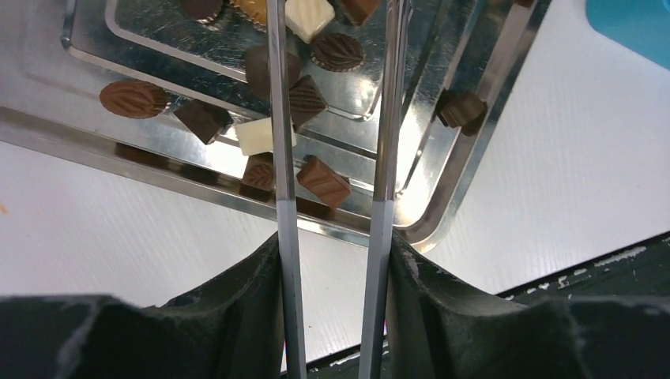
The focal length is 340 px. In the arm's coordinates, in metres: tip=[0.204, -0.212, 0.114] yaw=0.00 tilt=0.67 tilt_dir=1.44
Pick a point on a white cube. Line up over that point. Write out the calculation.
White cube: at (254, 132)
Where the gripper would land: (323, 190)
Gap right in the image ≈ -0.044 m
Gap up in the image ≈ 0.040 m
Image right, in the arm's axes = (cos(yaw), sin(yaw)) = (cos(0.00), sin(0.00)) = (1.000, 0.000)
Image up, in the arm's axes = (-sin(yaw), cos(yaw)) = (0.000, 1.000)
Move = gap right × image right + gap up × image up = -0.044 × (1.000, 0.000) + 0.040 × (0.000, 1.000) = (-0.044, 0.040) m
New position = tip + move = (0.204, -0.212) + (-0.044, 0.040) = (0.160, -0.172) m
Length of the move = √((-0.044)² + 0.040²) = 0.059 m
Lined up before moving (within 0.02 m)? 0.059 ≥ 0.02, so no
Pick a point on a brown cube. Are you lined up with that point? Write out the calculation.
Brown cube: at (319, 179)
Where the gripper would land: (323, 190)
Gap right in the image ≈ -0.003 m
Gap up in the image ≈ 0.008 m
Image right, in the arm's axes = (cos(yaw), sin(yaw)) = (cos(0.00), sin(0.00)) = (1.000, 0.000)
Image up, in the arm's axes = (-sin(yaw), cos(yaw)) = (0.000, 1.000)
Move = gap right × image right + gap up × image up = -0.003 × (1.000, 0.000) + 0.008 × (0.000, 1.000) = (-0.003, 0.008) m
New position = tip + move = (0.204, -0.212) + (-0.003, 0.008) = (0.201, -0.204) m
Length of the move = √((-0.003)² + 0.008²) = 0.009 m
Lined up (within 0.02 m)? 0.009 < 0.02, so yes
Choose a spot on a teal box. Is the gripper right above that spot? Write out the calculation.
Teal box: at (631, 21)
Where the gripper would land: (323, 190)
Gap right in the image ≈ 0.200 m
Gap up in the image ≈ 0.109 m
Image right, in the arm's axes = (cos(yaw), sin(yaw)) = (cos(0.00), sin(0.00)) = (1.000, 0.000)
Image up, in the arm's axes = (-sin(yaw), cos(yaw)) = (0.000, 1.000)
Move = gap right × image right + gap up × image up = 0.200 × (1.000, 0.000) + 0.109 × (0.000, 1.000) = (0.200, 0.109) m
New position = tip + move = (0.204, -0.212) + (0.200, 0.109) = (0.404, -0.103) m
Length of the move = √(0.200² + 0.109²) = 0.228 m
Lined up (within 0.02 m)? 0.228 ≥ 0.02, so no
